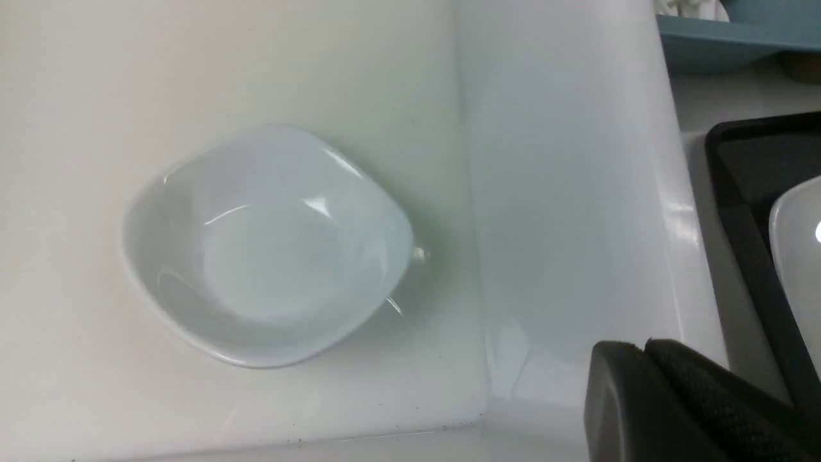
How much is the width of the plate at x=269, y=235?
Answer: 13.6 cm wide.
